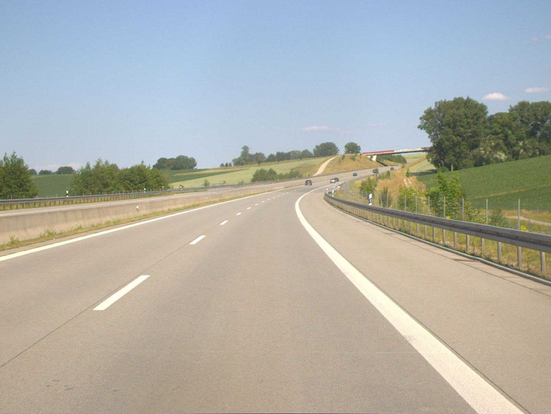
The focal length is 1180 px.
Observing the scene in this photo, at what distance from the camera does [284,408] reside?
325 inches

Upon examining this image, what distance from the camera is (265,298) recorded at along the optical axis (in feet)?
54.4

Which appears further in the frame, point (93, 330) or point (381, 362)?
point (93, 330)

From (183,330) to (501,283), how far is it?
324 inches

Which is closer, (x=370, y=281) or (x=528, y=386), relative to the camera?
(x=528, y=386)

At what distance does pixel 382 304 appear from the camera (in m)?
15.7

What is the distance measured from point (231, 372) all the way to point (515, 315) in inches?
225

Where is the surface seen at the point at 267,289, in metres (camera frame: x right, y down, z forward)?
(-0.13, 1.26, 18.12)

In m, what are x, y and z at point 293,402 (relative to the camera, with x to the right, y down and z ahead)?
(0.13, 1.40, 8.52)

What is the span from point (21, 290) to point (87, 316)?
372cm

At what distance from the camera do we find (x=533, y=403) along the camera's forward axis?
8.62 metres

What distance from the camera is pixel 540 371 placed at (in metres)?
10.1

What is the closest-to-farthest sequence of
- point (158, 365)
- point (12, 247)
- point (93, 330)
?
point (158, 365) → point (93, 330) → point (12, 247)

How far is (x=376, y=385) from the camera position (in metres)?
9.32

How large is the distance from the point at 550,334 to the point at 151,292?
21.6 feet

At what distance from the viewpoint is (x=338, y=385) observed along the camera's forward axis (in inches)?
367

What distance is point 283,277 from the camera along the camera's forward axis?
20.1 meters

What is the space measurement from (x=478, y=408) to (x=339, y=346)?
11.3 ft

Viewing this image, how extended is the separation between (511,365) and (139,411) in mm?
3799

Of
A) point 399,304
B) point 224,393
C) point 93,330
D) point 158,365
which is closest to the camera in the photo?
point 224,393

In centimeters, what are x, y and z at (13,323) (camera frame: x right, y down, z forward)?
(-294, 130, 1324)

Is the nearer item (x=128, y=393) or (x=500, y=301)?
(x=128, y=393)

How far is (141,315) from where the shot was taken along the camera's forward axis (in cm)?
1413
